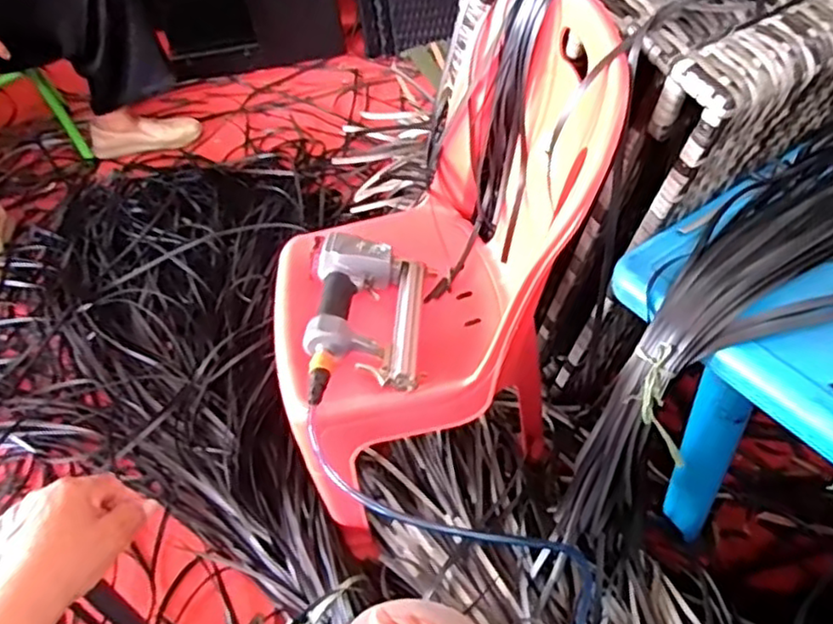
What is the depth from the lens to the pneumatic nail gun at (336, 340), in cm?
81.9
